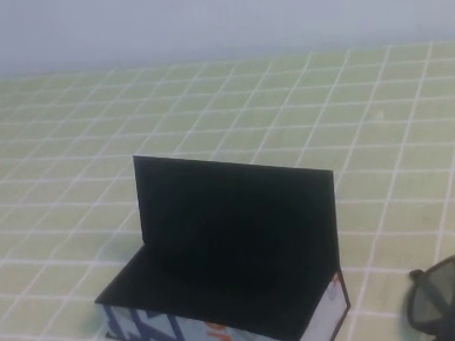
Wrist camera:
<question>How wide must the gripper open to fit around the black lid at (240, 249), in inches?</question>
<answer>Maybe 4.1 inches.</answer>
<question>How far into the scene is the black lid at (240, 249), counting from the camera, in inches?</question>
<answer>About 19.5 inches from the camera.</answer>
